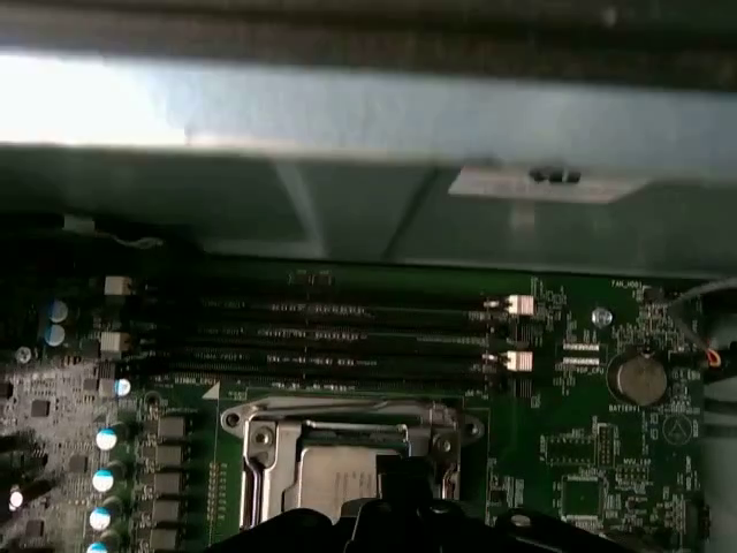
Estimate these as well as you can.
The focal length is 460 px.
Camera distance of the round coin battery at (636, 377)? About 178 mm
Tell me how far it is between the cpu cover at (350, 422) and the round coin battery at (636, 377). About 114 mm
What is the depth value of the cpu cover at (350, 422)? About 177 mm
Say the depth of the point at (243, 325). About 179 mm
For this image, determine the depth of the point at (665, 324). About 186 mm
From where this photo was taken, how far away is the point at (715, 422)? About 200 mm
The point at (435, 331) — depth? About 180 mm
